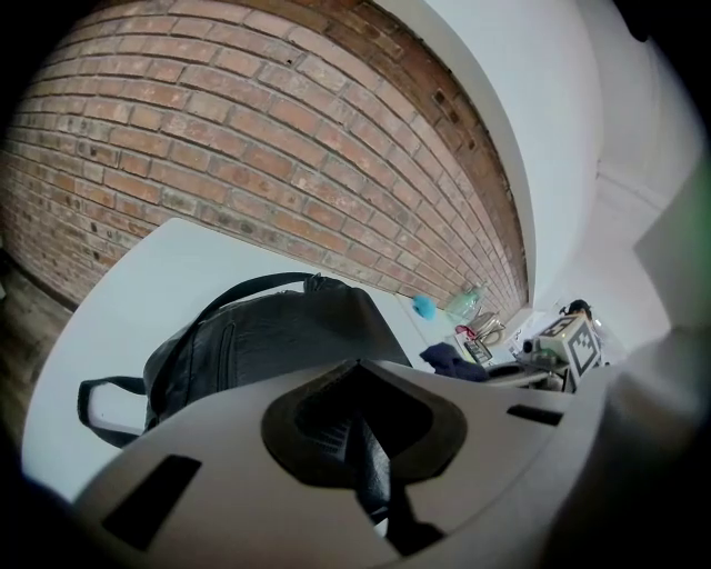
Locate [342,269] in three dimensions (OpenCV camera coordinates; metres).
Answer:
(-0.041, -0.036, 0.567)

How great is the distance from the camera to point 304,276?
0.424 meters

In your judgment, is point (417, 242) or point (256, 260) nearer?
point (256, 260)

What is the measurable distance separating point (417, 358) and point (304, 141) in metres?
0.641

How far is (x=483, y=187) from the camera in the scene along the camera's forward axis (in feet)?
1.696

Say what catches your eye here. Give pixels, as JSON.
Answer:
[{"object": "backpack", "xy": [370, 460]}]

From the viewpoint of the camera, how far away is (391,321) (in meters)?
0.541

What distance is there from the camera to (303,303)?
21.0 centimetres

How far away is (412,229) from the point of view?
0.551m

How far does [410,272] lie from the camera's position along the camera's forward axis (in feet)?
2.230

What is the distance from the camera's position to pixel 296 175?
35.3cm

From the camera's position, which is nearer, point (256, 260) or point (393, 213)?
point (256, 260)

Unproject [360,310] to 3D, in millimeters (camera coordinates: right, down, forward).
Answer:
(8, 43, 229)

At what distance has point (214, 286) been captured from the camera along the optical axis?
0.255m

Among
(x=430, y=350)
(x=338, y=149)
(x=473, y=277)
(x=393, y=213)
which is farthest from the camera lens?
(x=473, y=277)

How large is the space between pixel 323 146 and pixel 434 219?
0.434m

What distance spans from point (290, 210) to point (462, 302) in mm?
1033

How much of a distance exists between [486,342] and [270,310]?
3.313 feet
